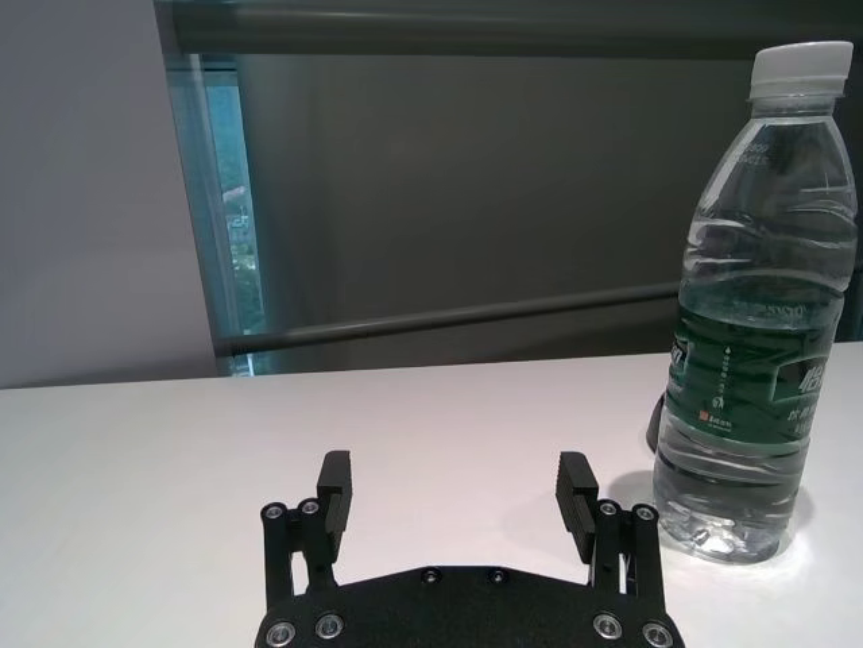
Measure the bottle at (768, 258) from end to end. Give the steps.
Real span ≈ 22.4 cm
Endpoints: (695, 552), (823, 43)
Apparent span = √((823 − 695)² + (552 − 43)²) = 525 px
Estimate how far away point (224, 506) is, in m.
0.302
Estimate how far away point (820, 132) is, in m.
0.196
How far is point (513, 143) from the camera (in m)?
0.866
